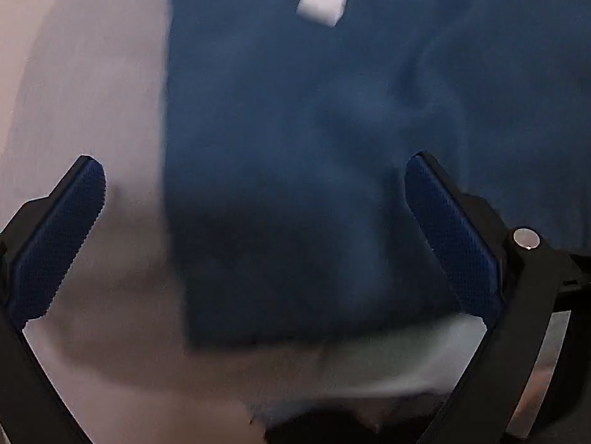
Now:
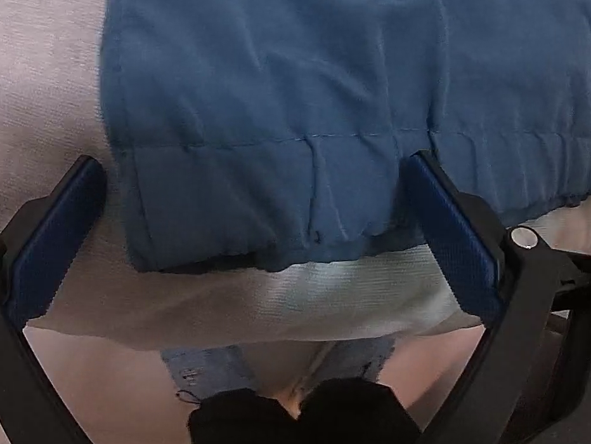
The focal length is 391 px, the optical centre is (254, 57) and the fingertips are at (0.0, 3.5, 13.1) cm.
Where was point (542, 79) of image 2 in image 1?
[563, 158]
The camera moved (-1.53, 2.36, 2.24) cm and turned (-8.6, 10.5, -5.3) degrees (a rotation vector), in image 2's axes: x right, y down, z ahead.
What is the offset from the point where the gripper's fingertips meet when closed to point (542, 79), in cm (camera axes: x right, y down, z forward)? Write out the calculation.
In image 1: (563, 158)
Lens distortion: too large to triangulate
Depth by eye ≈ 13.7 cm
Right of the camera ≈ 12.6 cm
Down from the camera ≈ 1.0 cm
From the fingertips = (right, down, depth) - fingertips = (12.6, 1.0, 13.7) - (0.0, 3.5, 13.1) = (12.6, -2.5, 0.6) cm
Would closing now pinch that exact spot? no
